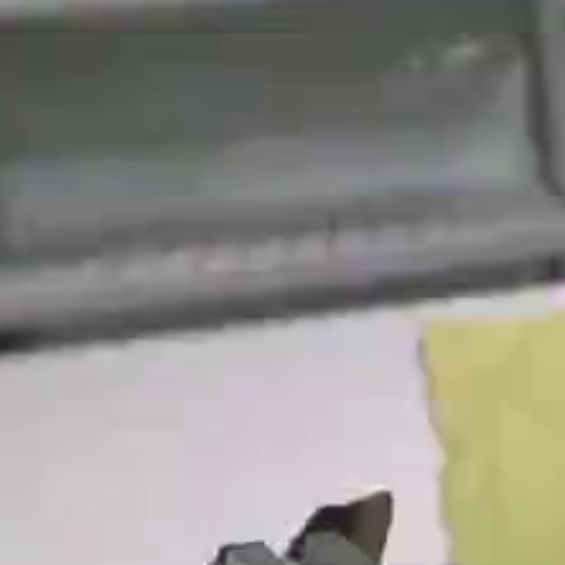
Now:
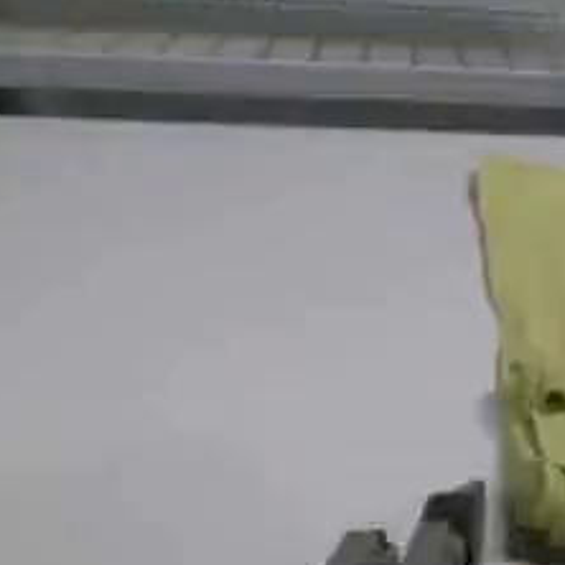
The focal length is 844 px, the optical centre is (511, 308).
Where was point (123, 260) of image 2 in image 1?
[161, 453]
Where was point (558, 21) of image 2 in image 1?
[496, 184]
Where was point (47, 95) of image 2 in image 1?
[53, 320]
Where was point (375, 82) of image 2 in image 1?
[342, 266]
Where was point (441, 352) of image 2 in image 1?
[403, 481]
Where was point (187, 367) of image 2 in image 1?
[221, 521]
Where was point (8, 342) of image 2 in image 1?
[90, 524]
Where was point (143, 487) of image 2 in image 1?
out of view
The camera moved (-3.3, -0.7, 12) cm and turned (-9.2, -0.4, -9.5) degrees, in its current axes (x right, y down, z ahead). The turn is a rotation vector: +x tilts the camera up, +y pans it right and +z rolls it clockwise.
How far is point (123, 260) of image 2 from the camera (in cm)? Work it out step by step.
In image 1: (161, 453)
Lens distortion: small
Without the rotation = (161, 453) rotated by (9.2, 0.4, 9.5) degrees = (163, 258)
Parallax in x = 163 - 123 = 40 px
Pixels from centre = 163 - 511 = -348 px
Depth = (focal length · move right - pixels from centre · move ahead) / parallax = (844 · (-3.3) - (-348) · 12) / 40 = (-2785.2 - (-4176)) / 40 = 1390.8 / 40 = 34.8 cm
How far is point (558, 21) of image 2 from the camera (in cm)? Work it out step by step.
In image 1: (496, 184)
Lens distortion: small
Without the rotation = (496, 184) rotated by (9.2, 0.4, 9.5) degrees = (534, 41)
Parallax in x = 534 - 558 = -24 px
Pixels from centre = 534 - 511 = 23 px
Depth = (focal length · move right - pixels from centre · move ahead) / parallax = (844 · (-3.3) - 23 · 12) / (-24) = (-2785.2 - 276) / (-24) = -3061.2 / (-24) = 127.5 cm
